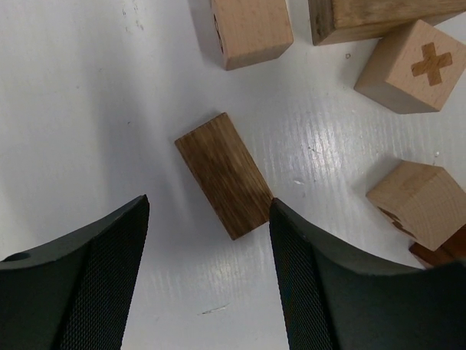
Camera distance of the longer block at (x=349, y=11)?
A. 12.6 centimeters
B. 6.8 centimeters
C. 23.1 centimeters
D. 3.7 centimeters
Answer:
A. 12.6 centimeters
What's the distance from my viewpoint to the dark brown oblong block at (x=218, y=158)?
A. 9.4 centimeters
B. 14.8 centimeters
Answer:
B. 14.8 centimeters
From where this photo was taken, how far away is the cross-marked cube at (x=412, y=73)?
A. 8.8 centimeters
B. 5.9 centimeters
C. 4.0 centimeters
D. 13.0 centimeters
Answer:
D. 13.0 centimeters
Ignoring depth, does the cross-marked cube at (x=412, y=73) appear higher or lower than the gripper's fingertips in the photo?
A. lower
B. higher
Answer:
B. higher
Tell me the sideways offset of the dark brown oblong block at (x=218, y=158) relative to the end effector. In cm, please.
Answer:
Right: 0.5 centimeters
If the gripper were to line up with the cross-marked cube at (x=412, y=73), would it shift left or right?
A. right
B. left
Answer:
A. right
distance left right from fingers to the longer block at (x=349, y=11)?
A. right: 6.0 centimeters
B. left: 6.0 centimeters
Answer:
A. right: 6.0 centimeters
